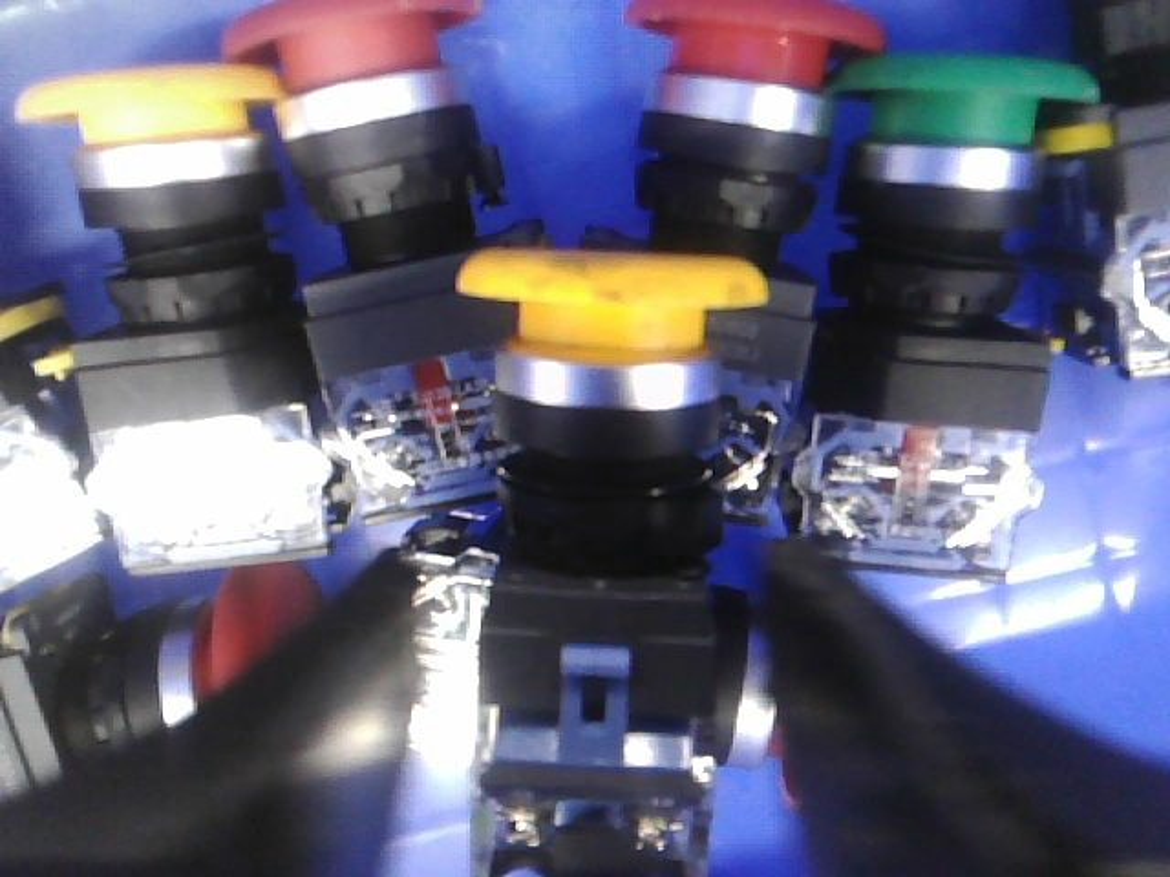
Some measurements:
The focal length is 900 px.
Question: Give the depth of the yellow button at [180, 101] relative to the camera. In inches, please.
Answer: About 5.0 in

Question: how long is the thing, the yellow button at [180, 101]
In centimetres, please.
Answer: About 3.7 cm

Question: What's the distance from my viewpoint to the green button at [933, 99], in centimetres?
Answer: About 13.3 cm

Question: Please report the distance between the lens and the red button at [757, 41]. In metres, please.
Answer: About 0.125 m

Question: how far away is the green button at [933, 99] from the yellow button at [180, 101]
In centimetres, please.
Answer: About 10.8 cm

